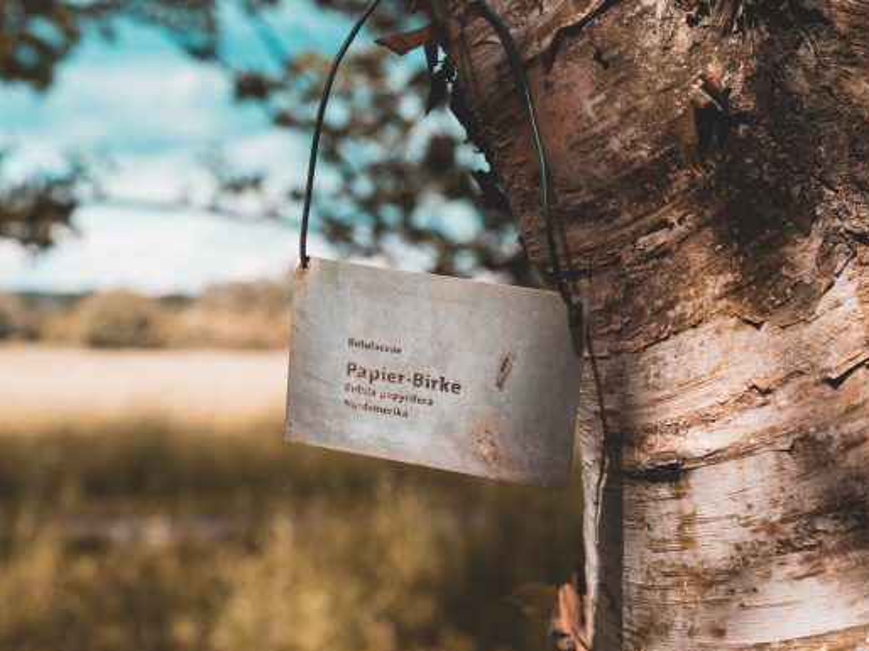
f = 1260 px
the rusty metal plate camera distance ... 25.7 inches
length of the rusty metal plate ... 5.9 inches
